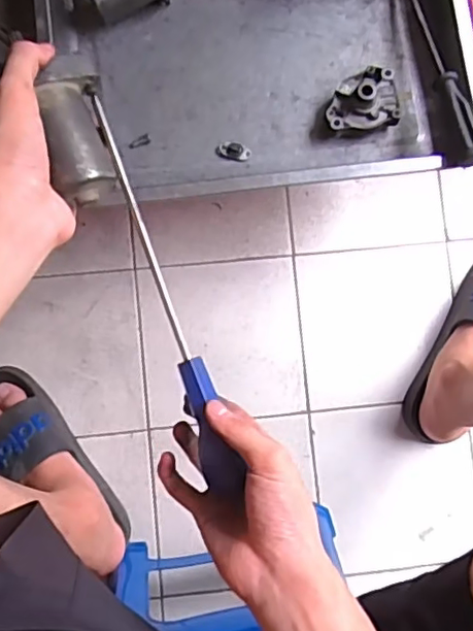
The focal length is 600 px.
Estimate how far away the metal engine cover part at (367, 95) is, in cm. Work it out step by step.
Opposite edges: (324, 113), (400, 113)
True size ~ 7.3 cm
Size in the image = 400 - 324 = 76 px
Depth = focal length * true size / size in the image = 600 * 7.3 / 76 = 57.6 cm
